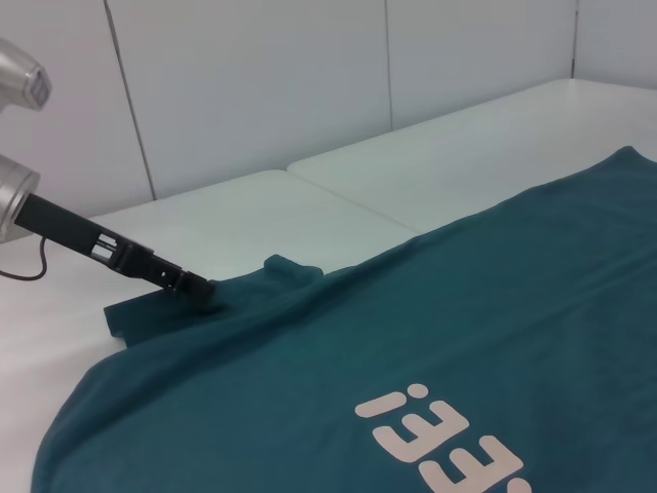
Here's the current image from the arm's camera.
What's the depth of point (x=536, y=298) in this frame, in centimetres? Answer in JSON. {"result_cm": 49.9}
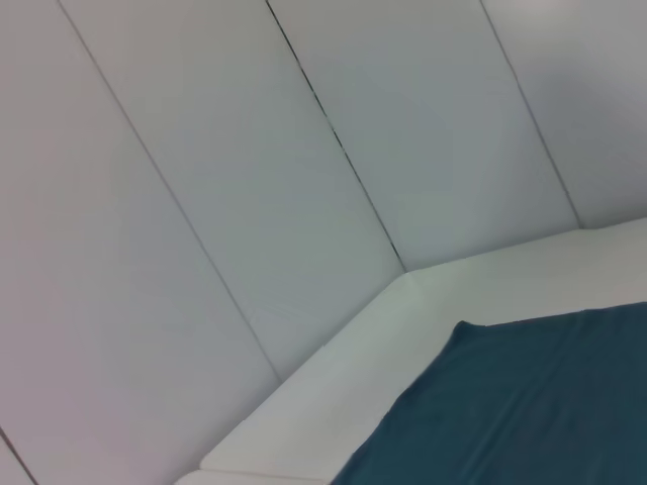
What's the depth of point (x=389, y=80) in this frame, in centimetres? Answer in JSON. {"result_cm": 114.1}
